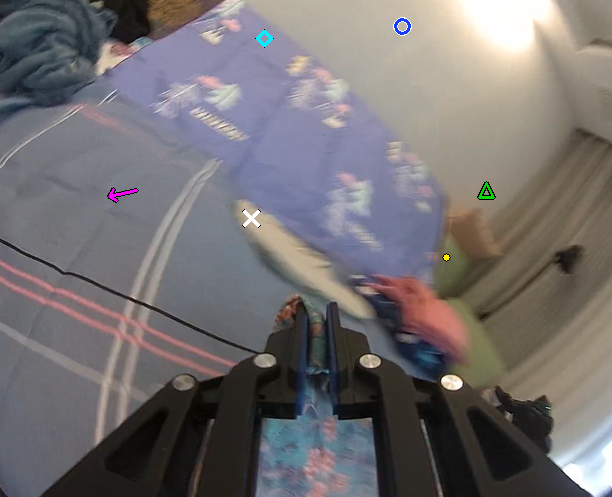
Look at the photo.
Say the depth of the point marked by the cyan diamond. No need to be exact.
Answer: 828 mm
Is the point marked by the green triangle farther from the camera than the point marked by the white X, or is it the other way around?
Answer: the point marked by the green triangle
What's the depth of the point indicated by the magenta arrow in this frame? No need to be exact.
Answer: 245 mm
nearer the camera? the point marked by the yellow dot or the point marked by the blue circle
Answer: the point marked by the blue circle
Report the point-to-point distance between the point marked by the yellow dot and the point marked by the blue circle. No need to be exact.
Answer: 1278 mm
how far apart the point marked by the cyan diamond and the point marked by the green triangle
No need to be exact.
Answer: 1579 mm
